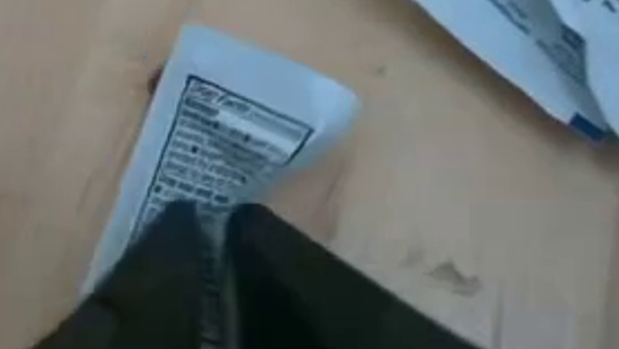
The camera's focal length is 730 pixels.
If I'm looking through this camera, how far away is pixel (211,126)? Estimated at 0.094 meters.
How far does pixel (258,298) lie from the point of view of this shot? It's roughly 0.093 meters from the lens.
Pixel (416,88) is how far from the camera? It's 0.100 meters away.
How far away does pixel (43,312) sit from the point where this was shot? Approximately 0.088 meters.
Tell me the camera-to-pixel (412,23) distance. Pixel (412,23) sits about 0.101 meters away.
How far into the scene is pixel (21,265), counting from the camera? Pixel (21,265) sits about 0.088 meters away.
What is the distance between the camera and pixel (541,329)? I'd say 0.101 meters.
